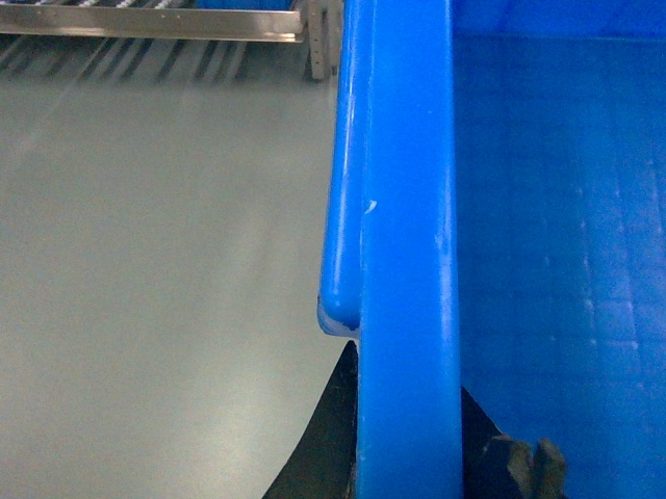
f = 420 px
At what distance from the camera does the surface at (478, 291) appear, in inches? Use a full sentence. Seen from the camera, the surface at (478, 291) lies at a depth of 8.9 in.
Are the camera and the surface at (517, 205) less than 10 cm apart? nope
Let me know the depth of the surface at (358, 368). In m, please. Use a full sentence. Looking through the camera, the surface at (358, 368) is about 0.064 m away.
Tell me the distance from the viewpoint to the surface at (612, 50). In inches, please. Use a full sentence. The z-distance from the camera to the surface at (612, 50) is 10.7 in.
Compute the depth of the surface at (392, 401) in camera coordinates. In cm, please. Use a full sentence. In camera coordinates, the surface at (392, 401) has a depth of 6.1 cm.
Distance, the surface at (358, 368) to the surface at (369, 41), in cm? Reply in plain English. Straight-line distance, the surface at (358, 368) to the surface at (369, 41): 5.8 cm.
